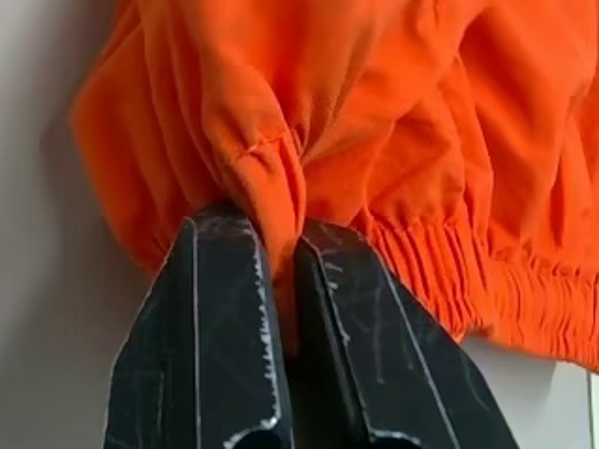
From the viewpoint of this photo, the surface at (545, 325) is 17.8 cm away.
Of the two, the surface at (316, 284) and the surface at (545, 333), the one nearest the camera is the surface at (316, 284).
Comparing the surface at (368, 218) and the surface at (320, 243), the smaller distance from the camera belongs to the surface at (320, 243).
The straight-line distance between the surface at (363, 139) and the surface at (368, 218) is 2.3 cm.
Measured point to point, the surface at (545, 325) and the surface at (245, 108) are 11.7 cm apart.
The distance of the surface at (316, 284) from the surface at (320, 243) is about 0.7 cm.
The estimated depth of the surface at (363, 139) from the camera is 11.0 cm.
